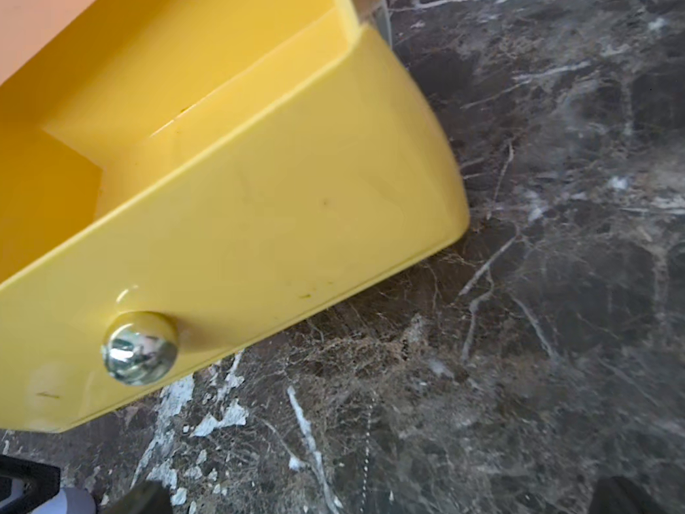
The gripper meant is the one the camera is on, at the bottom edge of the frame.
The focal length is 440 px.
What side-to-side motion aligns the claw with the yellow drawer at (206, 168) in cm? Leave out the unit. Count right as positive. -4.1
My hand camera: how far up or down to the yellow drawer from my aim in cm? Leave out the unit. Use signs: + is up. 5.8
